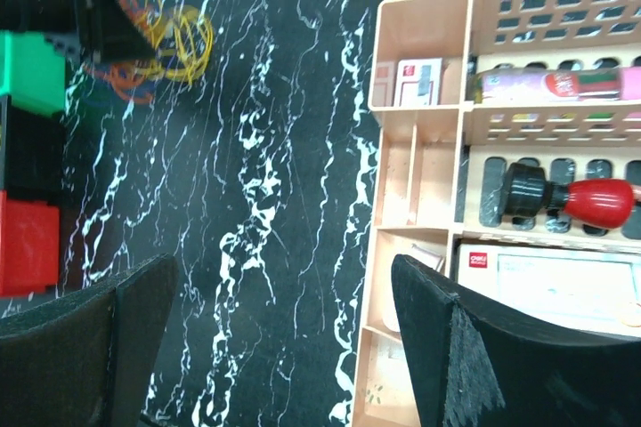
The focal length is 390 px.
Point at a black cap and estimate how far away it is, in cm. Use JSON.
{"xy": [525, 189], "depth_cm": 26.9}
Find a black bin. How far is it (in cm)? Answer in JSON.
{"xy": [30, 147], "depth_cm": 48.9}
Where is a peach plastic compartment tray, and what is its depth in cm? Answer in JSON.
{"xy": [391, 191], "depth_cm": 33.7}
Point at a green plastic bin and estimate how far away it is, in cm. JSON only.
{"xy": [8, 62], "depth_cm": 46.7}
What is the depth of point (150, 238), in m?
0.451
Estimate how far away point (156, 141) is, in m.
0.466
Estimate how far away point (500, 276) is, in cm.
26.9
